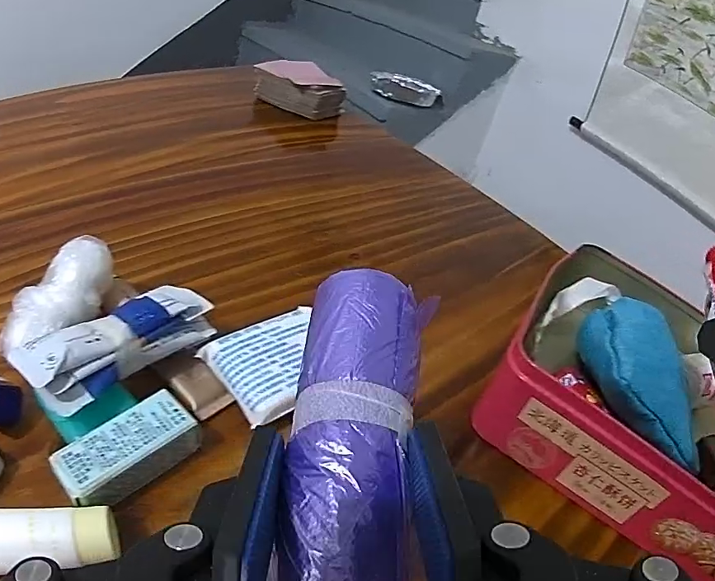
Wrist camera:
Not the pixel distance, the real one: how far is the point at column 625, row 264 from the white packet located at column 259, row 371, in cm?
27.7 cm
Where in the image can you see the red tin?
column 613, row 478
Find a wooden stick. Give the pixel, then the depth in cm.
not in the image
